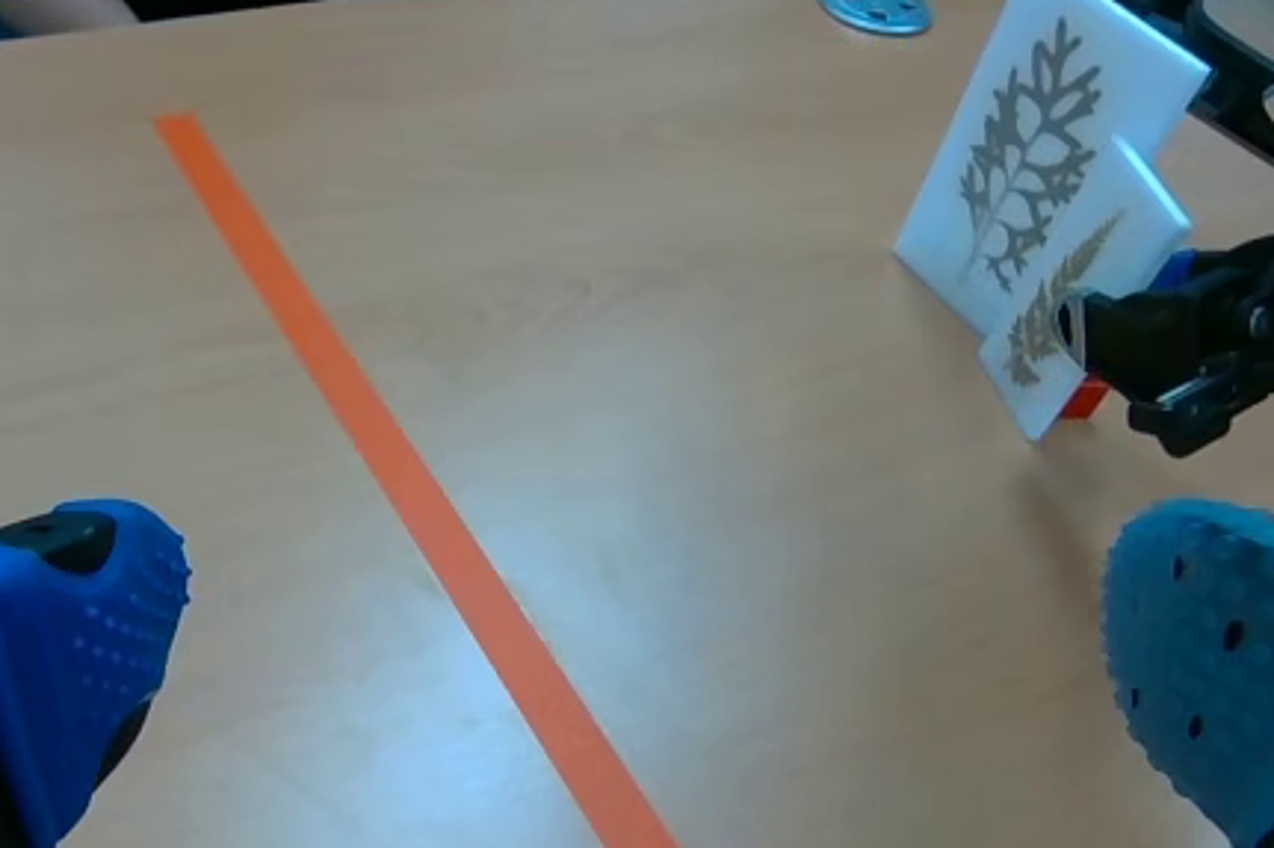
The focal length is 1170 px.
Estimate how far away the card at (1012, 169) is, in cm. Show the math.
Physical size ≈ 14.4 cm
Edge pixels: (932, 285), (1125, 9)
Size in the image = √((1125 - 932)² + (285 - 9)²) = 337 px
Distance from the camera = focal length × physical size / size in the image = 1170 × 14.4 / 337 = 50.0 cm
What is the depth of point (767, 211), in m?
0.57
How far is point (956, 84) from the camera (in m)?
0.68
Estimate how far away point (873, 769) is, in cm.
36.9
